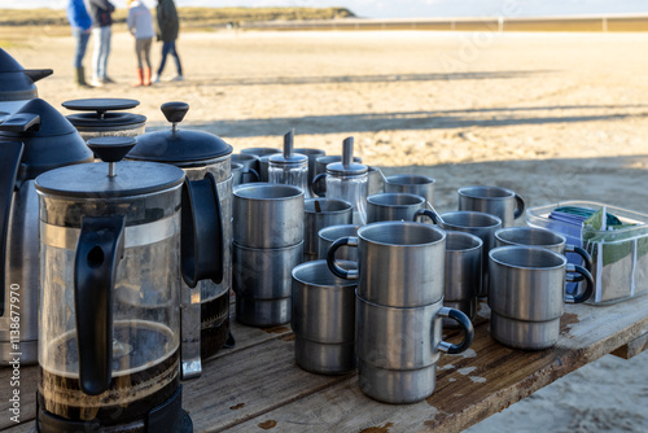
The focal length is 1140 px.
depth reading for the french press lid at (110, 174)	0.867 m
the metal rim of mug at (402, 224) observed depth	1.050 m
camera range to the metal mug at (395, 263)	0.968 m
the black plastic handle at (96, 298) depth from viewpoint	0.813 m
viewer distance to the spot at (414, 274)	0.970 m
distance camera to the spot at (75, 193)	0.835 m
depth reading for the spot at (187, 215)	0.949 m
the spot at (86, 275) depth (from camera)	0.809 m
